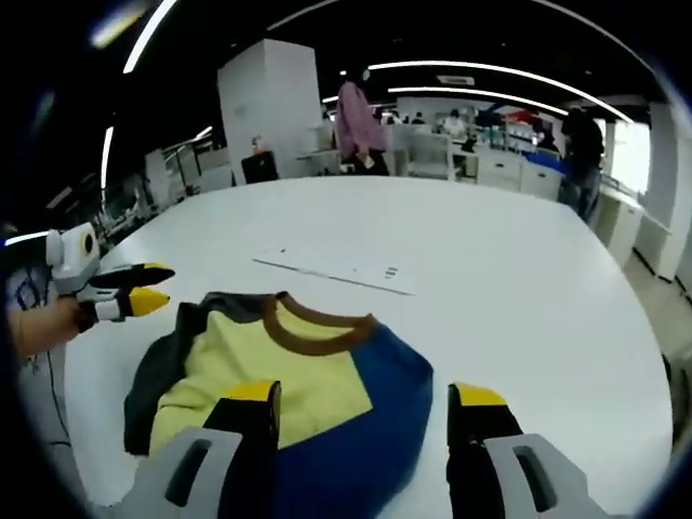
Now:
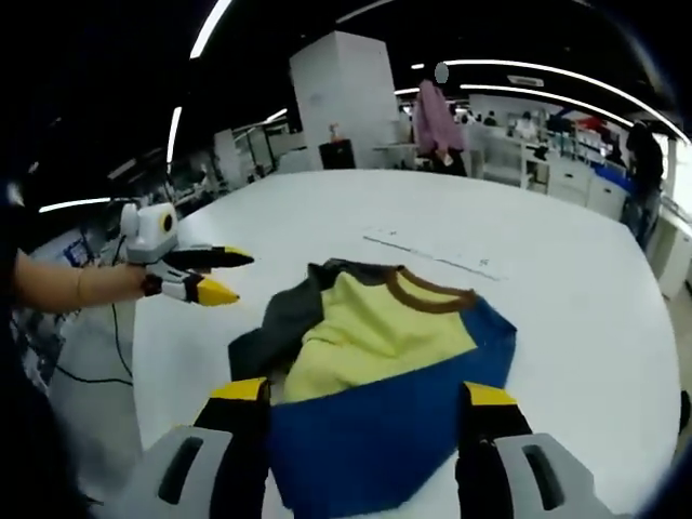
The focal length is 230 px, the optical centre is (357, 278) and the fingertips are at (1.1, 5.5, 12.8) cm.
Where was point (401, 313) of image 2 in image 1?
[277, 358]
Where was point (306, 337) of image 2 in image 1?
[160, 405]
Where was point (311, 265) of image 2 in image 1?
[183, 305]
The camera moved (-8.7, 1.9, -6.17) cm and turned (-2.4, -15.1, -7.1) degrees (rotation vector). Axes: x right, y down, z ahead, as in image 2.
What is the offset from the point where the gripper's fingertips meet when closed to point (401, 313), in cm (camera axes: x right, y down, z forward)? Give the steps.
Same point in image 1: (277, 358)
Lens distortion: too large to triangulate
Depth by eye ≈ 28.3 cm
Right of the camera = (x − centre x) × depth / focal length = (401 − 357) × 28.3 / 230 = 5.4 cm
Down from the camera = (y − centre y) × depth / focal length = (313 − 278) × 28.3 / 230 = 4.3 cm
From the fingertips = (right, down, depth) − fingertips = (5.4, 4.3, 28.3) − (1.1, 5.5, 12.8) = (4.3, -1.2, 15.5) cm
Between the fingers? no
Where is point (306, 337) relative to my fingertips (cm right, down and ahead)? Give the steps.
Same point in image 1: (160, 405)
Lens distortion: too large to triangulate
Depth by eye ≈ 21.9 cm
Right of the camera ≈ -5.1 cm
Down from the camera ≈ 5.9 cm
From the fingertips = (right, down, depth) − fingertips = (-5.1, 5.9, 21.9) − (1.1, 5.5, 12.8) = (-6.2, 0.4, 9.1) cm
Between the fingers? no
